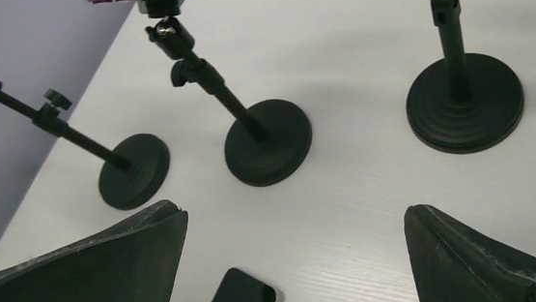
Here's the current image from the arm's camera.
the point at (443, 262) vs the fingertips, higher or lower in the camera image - lower
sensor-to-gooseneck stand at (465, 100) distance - 41 cm
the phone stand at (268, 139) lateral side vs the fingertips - left
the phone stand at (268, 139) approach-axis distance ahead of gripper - 25 cm
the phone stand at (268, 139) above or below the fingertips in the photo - above
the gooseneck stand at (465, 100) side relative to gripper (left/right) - right
